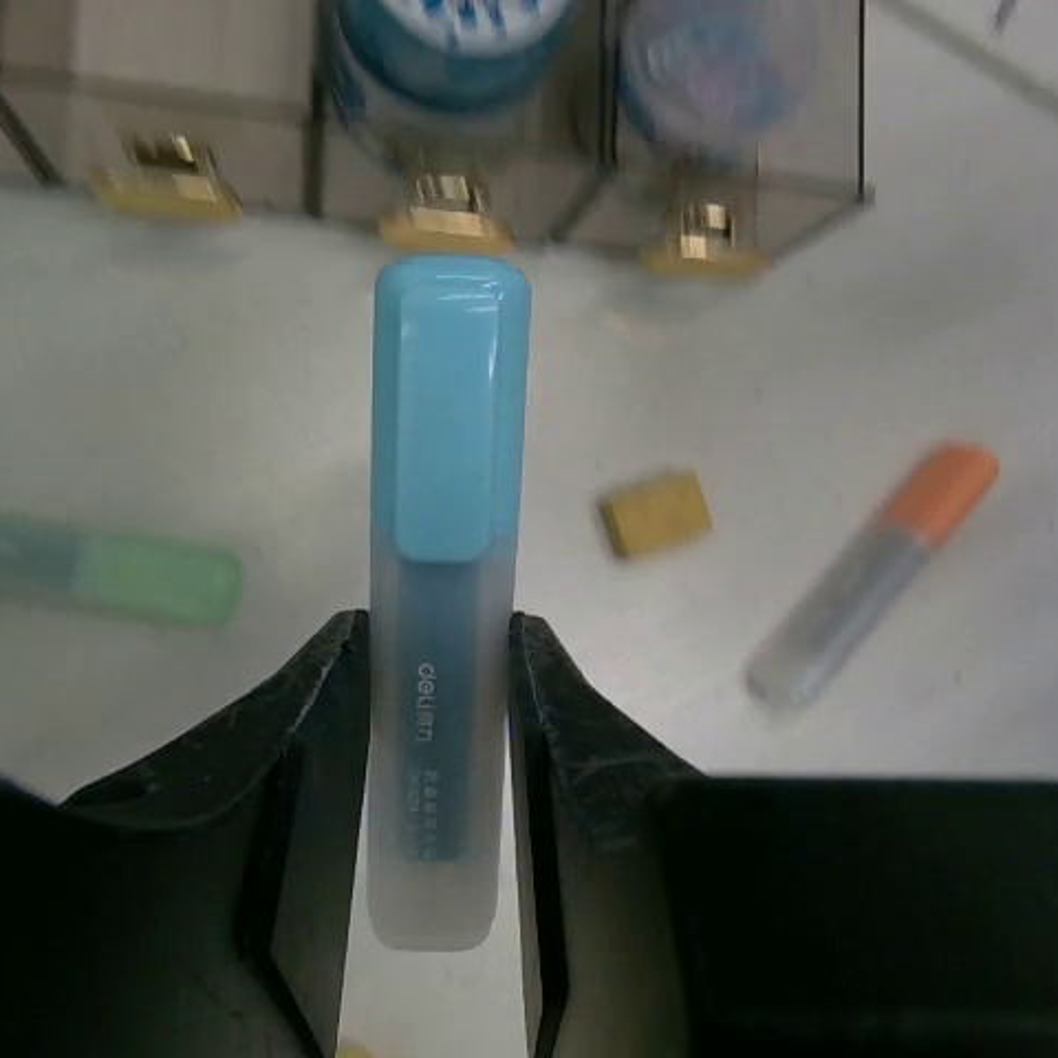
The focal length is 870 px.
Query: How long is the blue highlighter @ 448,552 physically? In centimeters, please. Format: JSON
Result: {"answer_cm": 11.2}
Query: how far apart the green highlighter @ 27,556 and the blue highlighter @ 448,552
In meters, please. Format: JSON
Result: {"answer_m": 0.175}
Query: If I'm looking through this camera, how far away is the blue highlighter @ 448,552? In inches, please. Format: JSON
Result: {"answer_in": 5.1}
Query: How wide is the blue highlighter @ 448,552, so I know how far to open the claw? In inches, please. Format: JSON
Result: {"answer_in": 0.8}
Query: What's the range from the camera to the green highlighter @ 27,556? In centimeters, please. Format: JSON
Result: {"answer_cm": 25.0}
